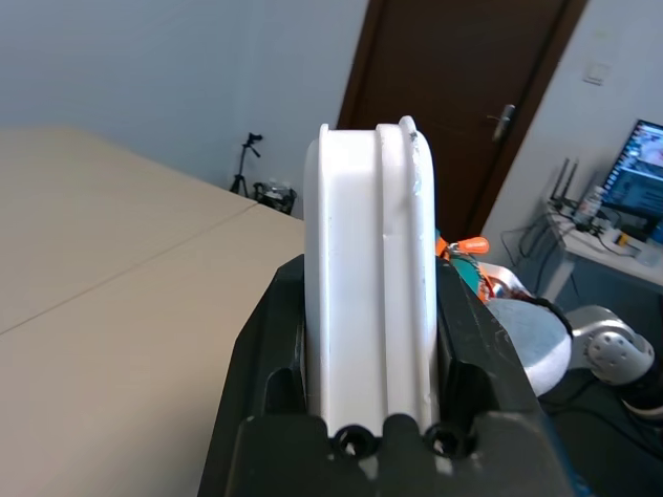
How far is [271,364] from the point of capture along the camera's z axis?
0.255 feet

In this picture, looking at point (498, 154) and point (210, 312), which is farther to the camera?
point (498, 154)

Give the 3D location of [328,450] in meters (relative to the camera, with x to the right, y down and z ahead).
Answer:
(0.000, 0.030, 0.061)

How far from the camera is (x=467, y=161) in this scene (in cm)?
211.7

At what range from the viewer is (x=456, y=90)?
2.017 metres

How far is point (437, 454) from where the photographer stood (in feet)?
0.196

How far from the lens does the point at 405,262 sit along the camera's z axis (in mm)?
87

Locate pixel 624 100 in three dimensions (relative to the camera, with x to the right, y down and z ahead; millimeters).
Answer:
(1279, -648, 1804)

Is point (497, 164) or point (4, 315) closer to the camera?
point (4, 315)

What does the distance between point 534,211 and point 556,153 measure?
0.290m

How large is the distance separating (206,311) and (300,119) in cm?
190.2

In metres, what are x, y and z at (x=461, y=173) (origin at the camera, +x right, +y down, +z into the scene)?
(0.670, -0.386, 2.145)

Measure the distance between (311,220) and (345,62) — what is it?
2214 mm

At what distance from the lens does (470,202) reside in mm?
2182

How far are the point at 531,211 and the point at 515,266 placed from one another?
0.948 ft

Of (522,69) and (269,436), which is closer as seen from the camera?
(269,436)

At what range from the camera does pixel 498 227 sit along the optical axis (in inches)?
84.49

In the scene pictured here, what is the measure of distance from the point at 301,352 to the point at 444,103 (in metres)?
2.177

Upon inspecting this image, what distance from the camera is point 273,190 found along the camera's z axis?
7.751 feet

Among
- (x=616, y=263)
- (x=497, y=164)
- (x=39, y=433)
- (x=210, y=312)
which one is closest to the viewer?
(x=39, y=433)

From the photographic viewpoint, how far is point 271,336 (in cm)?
8.4

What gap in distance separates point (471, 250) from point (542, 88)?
190.0 centimetres

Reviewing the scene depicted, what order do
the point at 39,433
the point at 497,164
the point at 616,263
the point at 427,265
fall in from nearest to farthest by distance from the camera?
the point at 427,265, the point at 39,433, the point at 616,263, the point at 497,164
